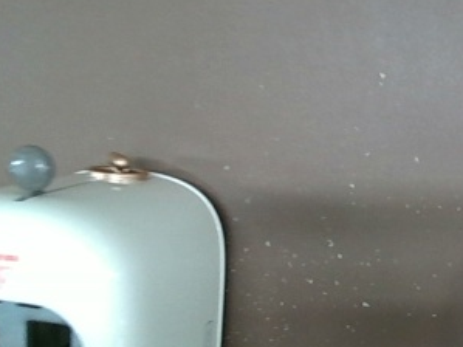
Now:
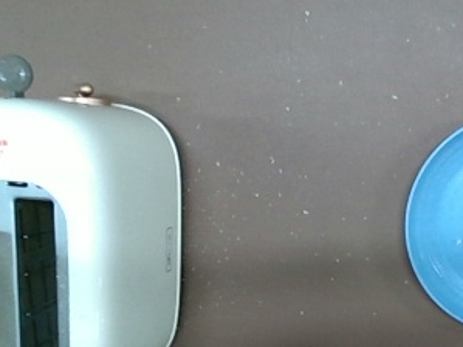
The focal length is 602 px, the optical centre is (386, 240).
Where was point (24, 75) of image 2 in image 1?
[42, 167]
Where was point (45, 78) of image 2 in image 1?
[75, 139]
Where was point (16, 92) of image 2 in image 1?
[33, 190]
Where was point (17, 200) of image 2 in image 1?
[28, 322]
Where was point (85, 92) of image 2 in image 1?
[119, 166]
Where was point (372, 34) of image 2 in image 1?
[457, 104]
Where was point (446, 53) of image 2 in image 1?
out of view
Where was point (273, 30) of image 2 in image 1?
[340, 93]
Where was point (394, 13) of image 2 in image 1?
out of view
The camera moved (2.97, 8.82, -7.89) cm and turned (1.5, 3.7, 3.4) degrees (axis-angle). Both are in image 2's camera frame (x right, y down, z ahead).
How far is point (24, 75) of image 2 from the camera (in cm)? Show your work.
Match in image 1: (42, 167)
Lens distortion: too large to triangulate
Estimated depth ≈ 37.8 cm
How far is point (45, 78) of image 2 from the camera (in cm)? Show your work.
Match in image 1: (75, 139)
Lens distortion: small
Without the rotation = (75, 139) rotated by (-1.5, -3.7, -3.4) degrees = (20, 172)
Shift in y = 172 - 78 = 94 px
Pixels from centre = 172 - 240 = -68 px
Depth = (focal length * move down - pixels from centre * move ahead) / shift = (602 * 8.82 - (-68) * (-7.89)) / 94 = (5309.64 - 536.52) / 94 = 4773.12 / 94 = 50.8 cm
